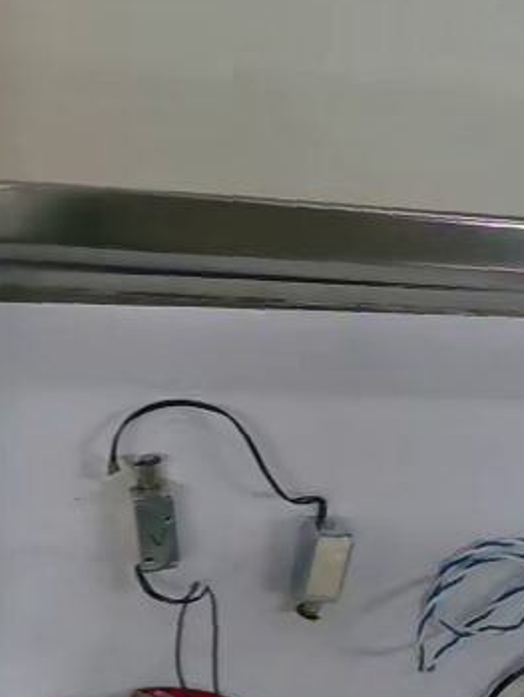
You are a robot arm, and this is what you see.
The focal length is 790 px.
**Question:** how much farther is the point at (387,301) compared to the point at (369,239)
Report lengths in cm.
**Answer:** Approx. 3.3 centimetres

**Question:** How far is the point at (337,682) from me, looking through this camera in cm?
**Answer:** Approx. 22.4 centimetres

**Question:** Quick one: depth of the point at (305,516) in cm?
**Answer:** Approx. 21.1 centimetres

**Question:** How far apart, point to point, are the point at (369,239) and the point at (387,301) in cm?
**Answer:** Approx. 3.6 centimetres

